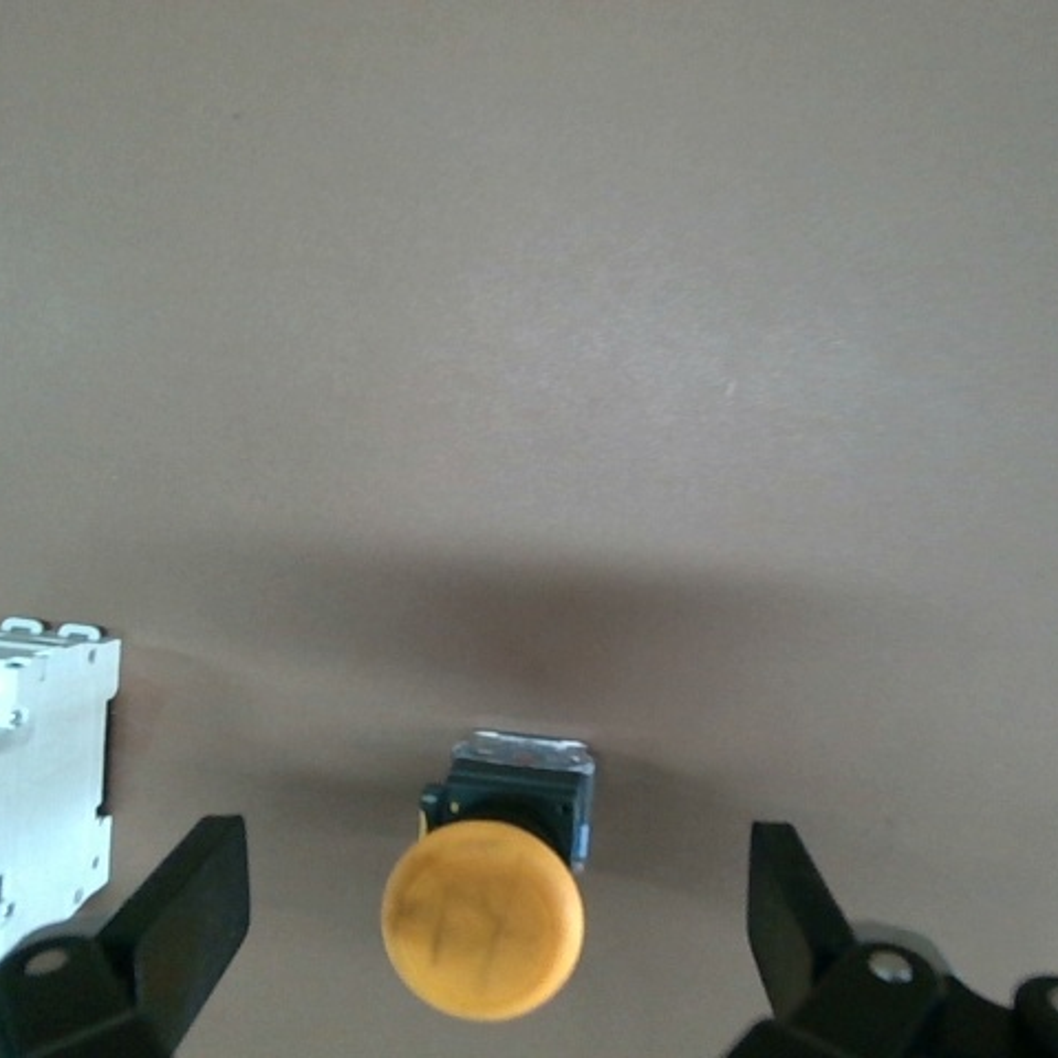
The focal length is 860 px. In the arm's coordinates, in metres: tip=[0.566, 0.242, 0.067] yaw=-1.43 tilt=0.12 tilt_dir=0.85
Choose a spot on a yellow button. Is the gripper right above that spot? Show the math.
Yellow button: pixel (483, 922)
Where the gripper would land: (507, 842)
Error right in the image ≈ -0.004 m
Error up in the image ≈ -0.015 m
Image right, in the arm's axes = (cos(yaw), sin(yaw)) = (cos(-1.43), sin(-1.43)) = (0.140, -0.990)
Image up, in the arm's axes = (-sin(yaw), cos(yaw)) = (0.990, 0.140)
Move = error right × image right + error up × image up = -0.004 × (0.140, -0.990) + (-0.015) × (0.990, 0.140) = (-0.015, 0.002) m
Target = tip + move = (0.566, 0.242) + (-0.015, 0.002) = (0.551, 0.244) m
Length of the move = √((-0.015)² + 0.002²) = 0.015 m
Lined up (within 0.02 m)? 0.015 < 0.02, so yes
